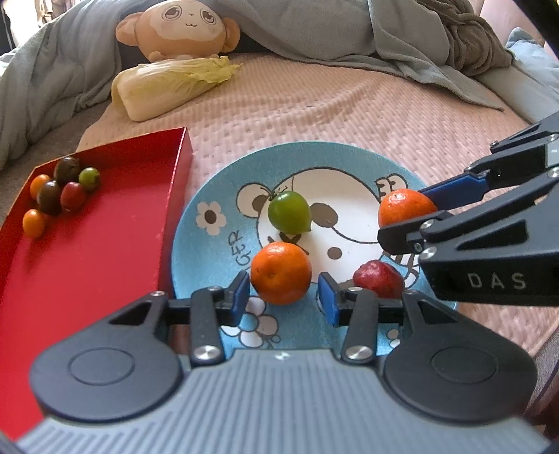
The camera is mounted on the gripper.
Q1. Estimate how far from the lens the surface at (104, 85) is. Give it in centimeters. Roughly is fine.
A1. 39 centimeters

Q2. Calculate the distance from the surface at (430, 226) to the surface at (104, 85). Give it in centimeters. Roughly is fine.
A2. 58 centimeters

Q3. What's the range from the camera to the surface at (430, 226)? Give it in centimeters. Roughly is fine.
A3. 10 centimeters

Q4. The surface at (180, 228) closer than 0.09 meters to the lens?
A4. no

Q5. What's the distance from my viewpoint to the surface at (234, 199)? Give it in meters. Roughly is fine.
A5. 0.21 meters

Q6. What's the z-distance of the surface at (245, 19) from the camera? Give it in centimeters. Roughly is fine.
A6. 40 centimeters

